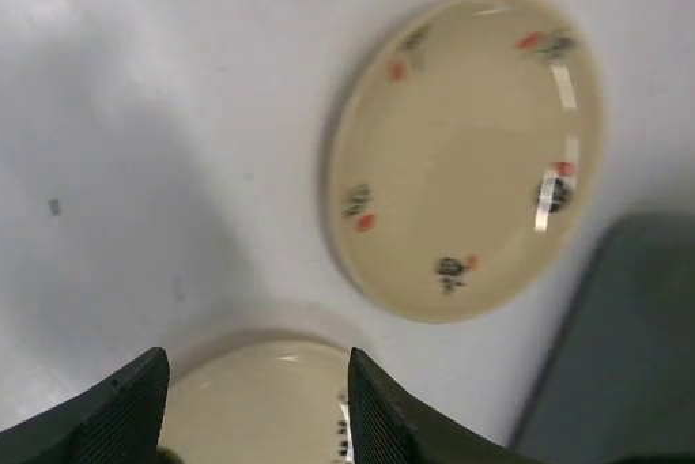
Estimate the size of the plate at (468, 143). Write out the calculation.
Real size ~ 15.1 cm
Edge pixels: (381, 303), (551, 6)
Apparent size = sqrt((551 - 381)**2 + (303 - 6)**2) = 342 px
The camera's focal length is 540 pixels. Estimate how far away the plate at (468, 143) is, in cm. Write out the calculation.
Distance from the camera = focal length * real size / apparent size = 540 * 15.1 / 342 = 23.8 cm
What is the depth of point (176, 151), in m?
0.22
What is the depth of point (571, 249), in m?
0.31
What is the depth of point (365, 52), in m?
0.23
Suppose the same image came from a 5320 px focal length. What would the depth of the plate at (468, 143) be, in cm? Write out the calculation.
Distance from the camera = focal length * real size / apparent size = 5320 * 15.1 / 342 = 234.9 cm
